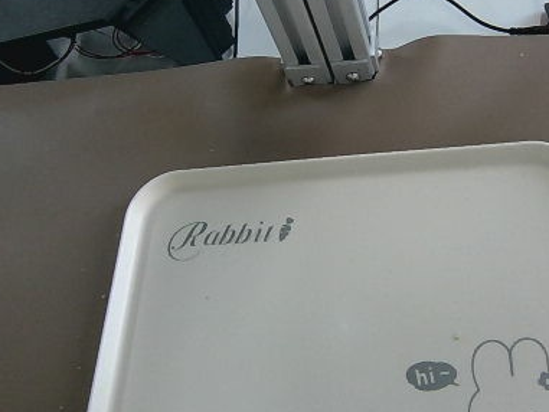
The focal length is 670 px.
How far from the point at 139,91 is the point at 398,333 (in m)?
0.28

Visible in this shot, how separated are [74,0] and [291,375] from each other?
0.37 metres

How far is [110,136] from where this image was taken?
52.3 centimetres

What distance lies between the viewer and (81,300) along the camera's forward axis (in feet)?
1.53

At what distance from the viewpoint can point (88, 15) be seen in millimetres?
560

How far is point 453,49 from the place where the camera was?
0.46m

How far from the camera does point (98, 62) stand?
69.4cm

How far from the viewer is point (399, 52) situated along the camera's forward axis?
474 millimetres

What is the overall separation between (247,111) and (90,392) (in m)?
0.21

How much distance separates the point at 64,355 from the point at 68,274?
56 mm

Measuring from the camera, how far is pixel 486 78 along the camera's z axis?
44.8 centimetres

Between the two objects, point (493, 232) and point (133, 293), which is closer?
point (493, 232)

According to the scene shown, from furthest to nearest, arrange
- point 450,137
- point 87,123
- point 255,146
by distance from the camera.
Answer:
1. point 87,123
2. point 255,146
3. point 450,137

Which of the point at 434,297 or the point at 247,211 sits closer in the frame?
the point at 434,297

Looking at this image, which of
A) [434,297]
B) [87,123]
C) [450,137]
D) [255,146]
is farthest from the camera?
[87,123]

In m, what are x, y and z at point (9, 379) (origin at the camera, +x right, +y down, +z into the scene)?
(-0.169, 0.111, 0.457)

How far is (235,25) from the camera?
0.67m

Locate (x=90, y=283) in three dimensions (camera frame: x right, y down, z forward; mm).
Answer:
(-124, 51, 472)

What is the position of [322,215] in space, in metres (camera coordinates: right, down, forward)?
(0.031, 0.006, 0.440)

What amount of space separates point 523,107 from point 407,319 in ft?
0.54

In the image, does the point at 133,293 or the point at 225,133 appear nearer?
the point at 133,293

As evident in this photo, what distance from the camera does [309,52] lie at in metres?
0.45

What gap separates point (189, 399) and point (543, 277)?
0.22m
